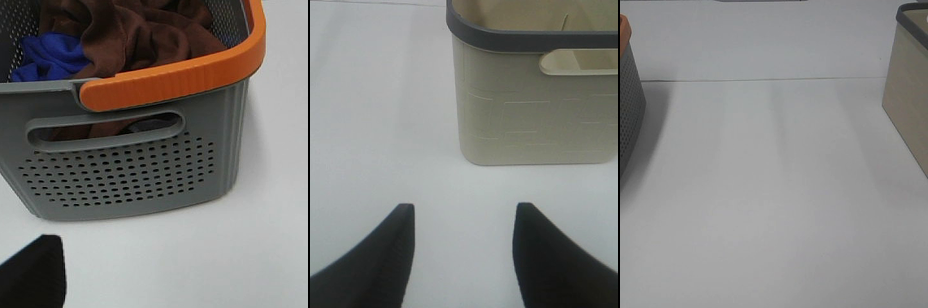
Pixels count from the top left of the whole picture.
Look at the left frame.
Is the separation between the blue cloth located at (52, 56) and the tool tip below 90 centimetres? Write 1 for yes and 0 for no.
1

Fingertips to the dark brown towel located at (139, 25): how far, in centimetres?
36.0 centimetres

